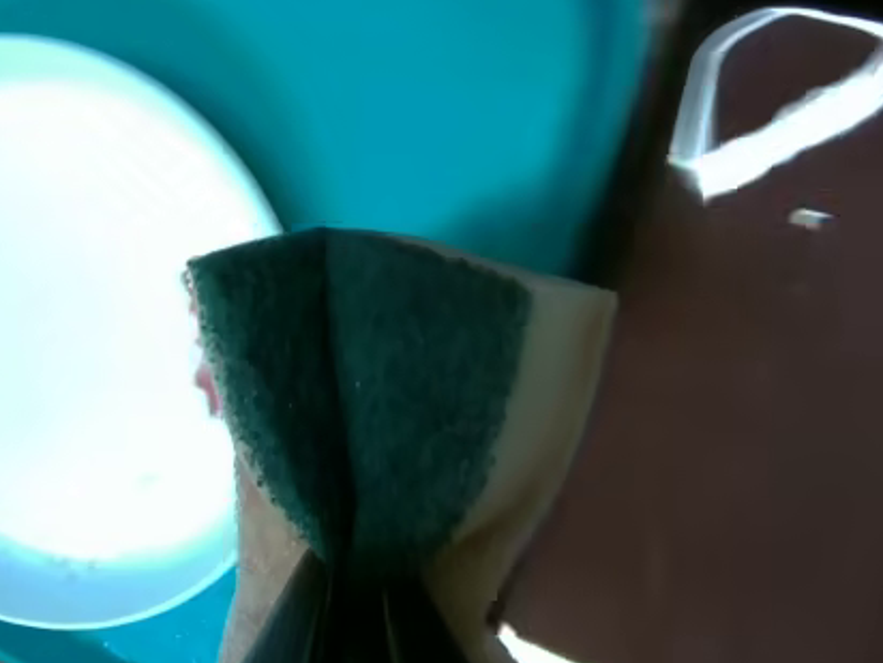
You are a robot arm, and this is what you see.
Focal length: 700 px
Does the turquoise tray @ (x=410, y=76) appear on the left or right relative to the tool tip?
right
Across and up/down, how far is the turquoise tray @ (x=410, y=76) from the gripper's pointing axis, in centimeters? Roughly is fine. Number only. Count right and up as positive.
[+2, +6]
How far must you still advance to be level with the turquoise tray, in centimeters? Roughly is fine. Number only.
14
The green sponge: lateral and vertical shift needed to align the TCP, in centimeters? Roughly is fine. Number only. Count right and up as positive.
[+0, +4]
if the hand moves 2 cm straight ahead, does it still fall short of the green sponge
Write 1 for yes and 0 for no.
0
